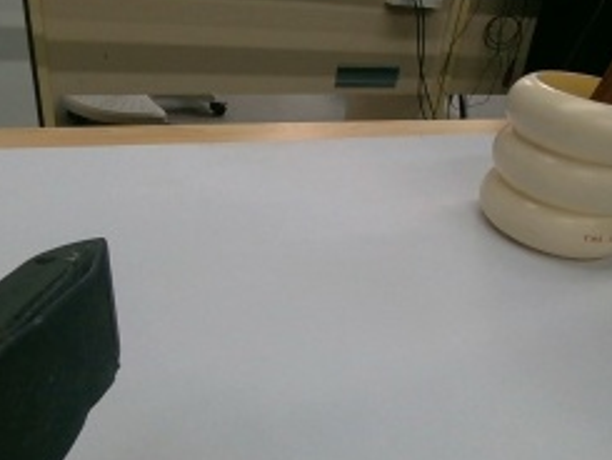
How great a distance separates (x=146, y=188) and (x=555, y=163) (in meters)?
0.258

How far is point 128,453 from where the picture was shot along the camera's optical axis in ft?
0.625

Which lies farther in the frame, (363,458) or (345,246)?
(345,246)

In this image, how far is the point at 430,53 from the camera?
1637mm

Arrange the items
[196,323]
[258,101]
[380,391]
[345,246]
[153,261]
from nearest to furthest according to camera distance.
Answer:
[380,391] < [196,323] < [153,261] < [345,246] < [258,101]

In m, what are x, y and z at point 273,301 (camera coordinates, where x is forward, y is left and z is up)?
(0.274, 0.016, -0.036)

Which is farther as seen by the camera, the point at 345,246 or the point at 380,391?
the point at 345,246

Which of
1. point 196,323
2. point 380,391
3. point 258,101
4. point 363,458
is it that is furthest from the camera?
point 258,101

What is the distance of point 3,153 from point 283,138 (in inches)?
8.41

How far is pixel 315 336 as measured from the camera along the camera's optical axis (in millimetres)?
254

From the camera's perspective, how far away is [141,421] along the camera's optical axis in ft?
0.665

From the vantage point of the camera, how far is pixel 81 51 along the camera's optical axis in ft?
4.306

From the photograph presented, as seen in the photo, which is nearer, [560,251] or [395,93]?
[560,251]

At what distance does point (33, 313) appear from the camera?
6.9 centimetres

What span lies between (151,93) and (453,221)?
1.236m

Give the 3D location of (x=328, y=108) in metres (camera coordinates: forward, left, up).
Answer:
(1.667, -0.070, 0.373)

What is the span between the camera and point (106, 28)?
1.303 meters

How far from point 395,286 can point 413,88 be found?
4.966 feet

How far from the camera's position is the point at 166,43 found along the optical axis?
137.9cm

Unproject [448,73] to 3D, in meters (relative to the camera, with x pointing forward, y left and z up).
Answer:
(1.689, -0.447, 0.490)

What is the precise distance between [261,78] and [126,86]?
0.365 metres

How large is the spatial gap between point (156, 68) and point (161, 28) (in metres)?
0.104

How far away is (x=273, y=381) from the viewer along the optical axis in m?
0.228
